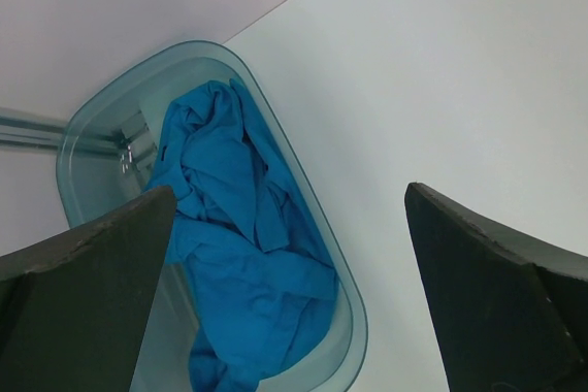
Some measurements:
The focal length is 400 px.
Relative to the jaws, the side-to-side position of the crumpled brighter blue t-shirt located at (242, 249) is 4.7 centimeters to the left.
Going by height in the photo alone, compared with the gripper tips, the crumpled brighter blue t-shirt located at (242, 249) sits lower.
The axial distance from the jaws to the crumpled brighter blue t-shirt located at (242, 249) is 9.7 centimeters.
